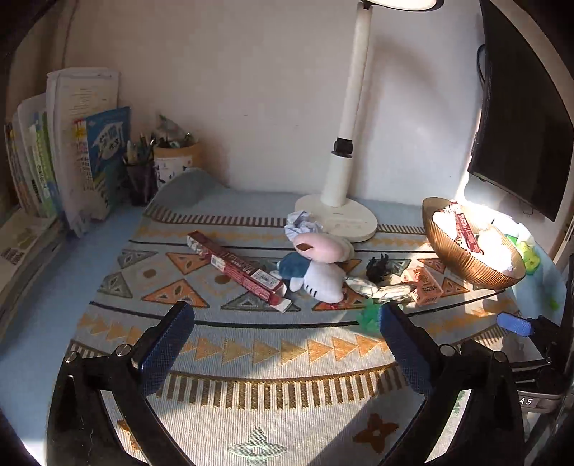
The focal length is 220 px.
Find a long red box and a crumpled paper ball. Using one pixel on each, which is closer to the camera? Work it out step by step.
Long red box: pixel (239, 271), depth ≈ 24.8 cm
Crumpled paper ball: pixel (303, 224), depth ≈ 31.3 cm
Depths: 24.8 < 31.3
Closer: long red box
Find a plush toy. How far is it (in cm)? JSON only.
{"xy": [316, 265], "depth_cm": 23.6}
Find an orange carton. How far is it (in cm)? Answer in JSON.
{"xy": [423, 285], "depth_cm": 24.9}
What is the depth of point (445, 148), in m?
0.41
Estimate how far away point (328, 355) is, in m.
0.19
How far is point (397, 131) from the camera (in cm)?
39.8
